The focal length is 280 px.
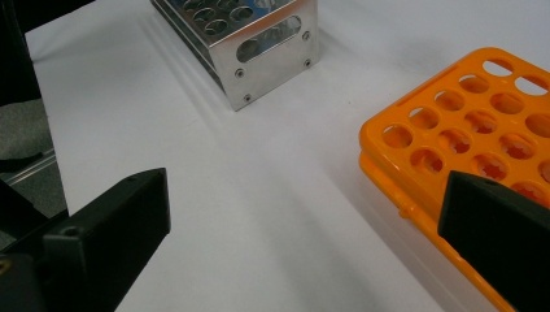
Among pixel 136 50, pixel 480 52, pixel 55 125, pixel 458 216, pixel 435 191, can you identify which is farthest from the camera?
pixel 136 50

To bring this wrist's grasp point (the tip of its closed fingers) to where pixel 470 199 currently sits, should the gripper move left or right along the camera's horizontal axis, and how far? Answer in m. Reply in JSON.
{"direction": "right", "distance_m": 0.047}

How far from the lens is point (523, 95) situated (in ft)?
0.565

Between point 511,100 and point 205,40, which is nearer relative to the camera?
point 511,100

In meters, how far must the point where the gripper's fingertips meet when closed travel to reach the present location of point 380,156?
0.081

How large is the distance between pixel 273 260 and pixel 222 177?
0.080 meters

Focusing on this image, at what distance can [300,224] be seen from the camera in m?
0.205

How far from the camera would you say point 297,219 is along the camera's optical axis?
207 mm

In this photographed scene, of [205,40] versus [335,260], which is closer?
[335,260]

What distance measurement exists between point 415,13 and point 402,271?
0.267 metres

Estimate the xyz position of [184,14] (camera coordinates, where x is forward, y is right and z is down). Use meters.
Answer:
(0.238, -0.076, -0.120)

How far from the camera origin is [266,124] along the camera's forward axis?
25.6 centimetres

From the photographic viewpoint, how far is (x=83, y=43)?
379 mm

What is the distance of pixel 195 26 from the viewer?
0.226m

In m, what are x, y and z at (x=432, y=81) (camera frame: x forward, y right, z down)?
(0.190, 0.107, -0.051)

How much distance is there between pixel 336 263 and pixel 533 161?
0.409 feet

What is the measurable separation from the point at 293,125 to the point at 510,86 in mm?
152

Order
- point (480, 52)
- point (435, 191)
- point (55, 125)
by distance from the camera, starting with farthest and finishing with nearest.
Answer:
point (55, 125) → point (480, 52) → point (435, 191)

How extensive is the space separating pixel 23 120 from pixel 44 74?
1.391 meters

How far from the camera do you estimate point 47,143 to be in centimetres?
126.3

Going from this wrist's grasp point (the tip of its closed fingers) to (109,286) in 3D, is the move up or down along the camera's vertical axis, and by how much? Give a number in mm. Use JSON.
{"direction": "down", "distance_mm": 22}

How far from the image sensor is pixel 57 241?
55 mm

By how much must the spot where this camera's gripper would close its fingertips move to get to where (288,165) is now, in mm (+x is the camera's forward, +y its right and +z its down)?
(119, 3, -1)

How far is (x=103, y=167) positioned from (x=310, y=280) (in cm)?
21.3

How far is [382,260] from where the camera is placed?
183mm

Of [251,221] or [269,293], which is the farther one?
[251,221]

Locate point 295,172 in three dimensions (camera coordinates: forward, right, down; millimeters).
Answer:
(227, 17, 12)
